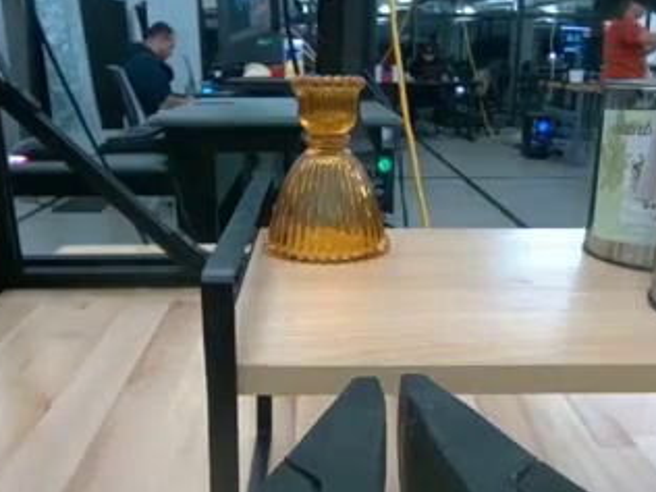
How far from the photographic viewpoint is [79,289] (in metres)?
0.761

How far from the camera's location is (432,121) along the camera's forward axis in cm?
472.5

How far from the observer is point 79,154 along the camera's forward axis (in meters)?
0.726

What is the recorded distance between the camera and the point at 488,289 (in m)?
0.315

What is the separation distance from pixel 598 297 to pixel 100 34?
14.575 ft

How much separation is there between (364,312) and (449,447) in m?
0.207

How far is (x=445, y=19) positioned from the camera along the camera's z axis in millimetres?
4572

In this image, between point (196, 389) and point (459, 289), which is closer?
point (459, 289)

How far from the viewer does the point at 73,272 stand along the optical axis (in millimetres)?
770

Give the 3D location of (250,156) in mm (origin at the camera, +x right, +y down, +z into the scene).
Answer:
(-130, -148, 1142)

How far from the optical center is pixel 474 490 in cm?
6.7

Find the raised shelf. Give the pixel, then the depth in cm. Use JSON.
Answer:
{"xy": [544, 339], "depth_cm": 25.8}

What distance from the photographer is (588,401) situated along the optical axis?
502 mm

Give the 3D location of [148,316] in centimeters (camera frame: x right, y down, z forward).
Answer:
(-18.1, 7.2, 67.8)

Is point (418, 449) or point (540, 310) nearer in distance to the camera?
point (418, 449)

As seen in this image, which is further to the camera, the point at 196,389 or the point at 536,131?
the point at 536,131

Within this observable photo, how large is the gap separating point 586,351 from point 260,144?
90.5 cm

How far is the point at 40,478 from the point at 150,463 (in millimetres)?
68
